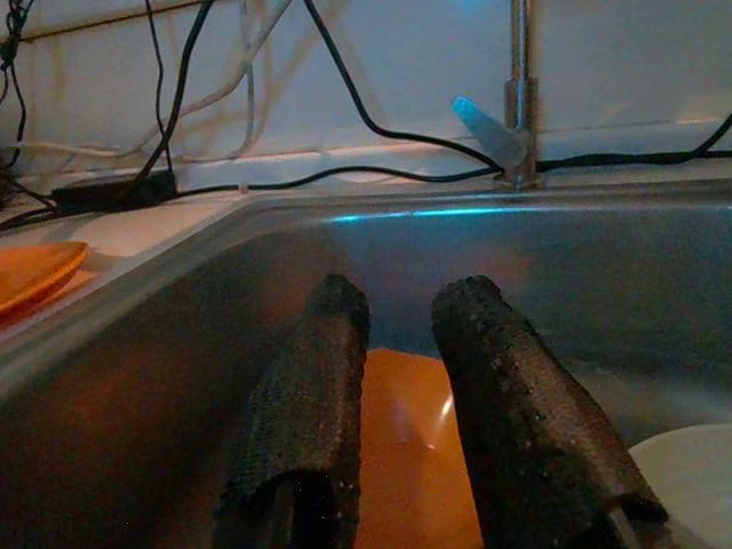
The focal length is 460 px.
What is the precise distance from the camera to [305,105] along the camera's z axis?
478mm

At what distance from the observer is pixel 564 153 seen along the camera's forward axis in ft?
1.371

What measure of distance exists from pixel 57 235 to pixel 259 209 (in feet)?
0.695

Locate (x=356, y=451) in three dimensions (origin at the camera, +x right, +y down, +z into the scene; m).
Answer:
(-0.001, 0.024, 0.061)

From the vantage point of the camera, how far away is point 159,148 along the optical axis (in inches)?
18.81

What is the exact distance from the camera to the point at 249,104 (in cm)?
49.5

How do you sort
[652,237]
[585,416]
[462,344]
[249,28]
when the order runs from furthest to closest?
[249,28], [652,237], [462,344], [585,416]

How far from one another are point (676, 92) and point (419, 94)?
0.715 ft

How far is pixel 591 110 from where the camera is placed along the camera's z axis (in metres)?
0.405

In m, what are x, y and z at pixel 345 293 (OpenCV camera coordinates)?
(-0.004, 0.005, 0.091)

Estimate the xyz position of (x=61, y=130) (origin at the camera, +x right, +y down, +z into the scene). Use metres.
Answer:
(-0.389, -0.176, 0.574)

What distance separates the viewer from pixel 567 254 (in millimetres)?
359

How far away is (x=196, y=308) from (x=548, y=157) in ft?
1.096

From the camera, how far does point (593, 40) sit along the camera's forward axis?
1.247ft

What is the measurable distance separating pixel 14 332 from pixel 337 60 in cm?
29.7

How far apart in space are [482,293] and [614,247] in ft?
1.004

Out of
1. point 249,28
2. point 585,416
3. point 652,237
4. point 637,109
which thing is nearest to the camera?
point 585,416

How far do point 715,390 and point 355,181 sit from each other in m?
0.356

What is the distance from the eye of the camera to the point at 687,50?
366 millimetres

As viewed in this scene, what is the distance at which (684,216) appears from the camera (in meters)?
0.321

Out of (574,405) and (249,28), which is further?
(249,28)

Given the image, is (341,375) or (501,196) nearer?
(341,375)

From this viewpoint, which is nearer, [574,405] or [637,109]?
[574,405]
